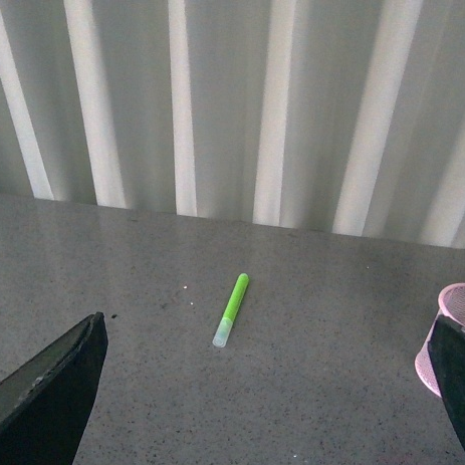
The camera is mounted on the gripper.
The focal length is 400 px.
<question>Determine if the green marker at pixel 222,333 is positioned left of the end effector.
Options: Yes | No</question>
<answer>Yes</answer>
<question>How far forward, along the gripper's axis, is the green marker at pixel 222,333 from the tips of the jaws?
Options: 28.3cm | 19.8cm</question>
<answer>28.3cm</answer>
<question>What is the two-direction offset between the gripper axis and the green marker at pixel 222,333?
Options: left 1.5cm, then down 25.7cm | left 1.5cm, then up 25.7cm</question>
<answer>left 1.5cm, then down 25.7cm</answer>
